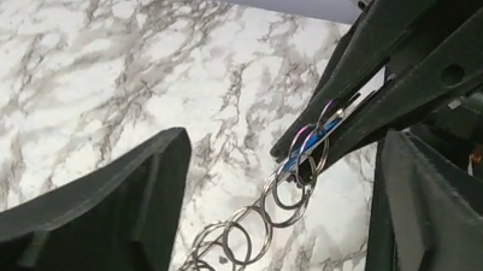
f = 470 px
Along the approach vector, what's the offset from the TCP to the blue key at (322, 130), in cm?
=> approx. 2.8 centimetres
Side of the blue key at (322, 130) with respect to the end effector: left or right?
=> right
